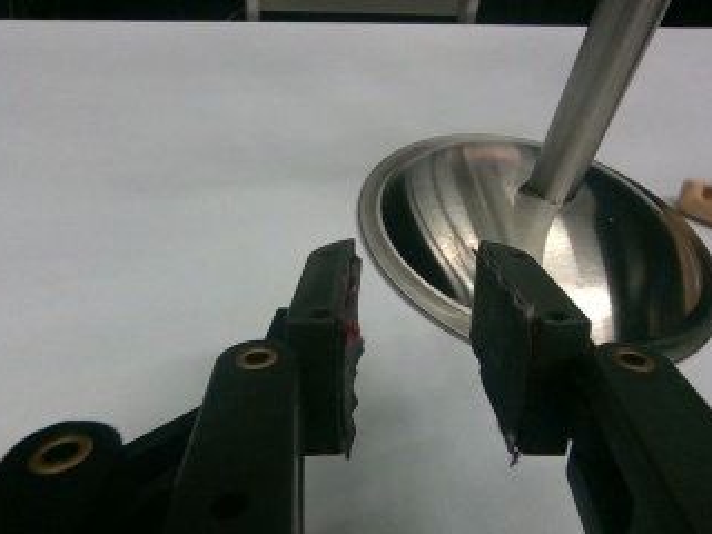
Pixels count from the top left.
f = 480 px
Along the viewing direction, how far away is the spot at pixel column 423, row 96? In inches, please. roughly 11.4 in
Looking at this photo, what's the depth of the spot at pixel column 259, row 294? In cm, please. roughly 16.4 cm
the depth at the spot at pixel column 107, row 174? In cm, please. roughly 20.5 cm
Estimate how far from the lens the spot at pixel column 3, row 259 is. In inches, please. roughly 6.5 in
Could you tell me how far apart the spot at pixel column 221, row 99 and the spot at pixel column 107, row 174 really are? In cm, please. roughly 8.3 cm
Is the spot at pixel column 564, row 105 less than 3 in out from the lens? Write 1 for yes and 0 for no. 0
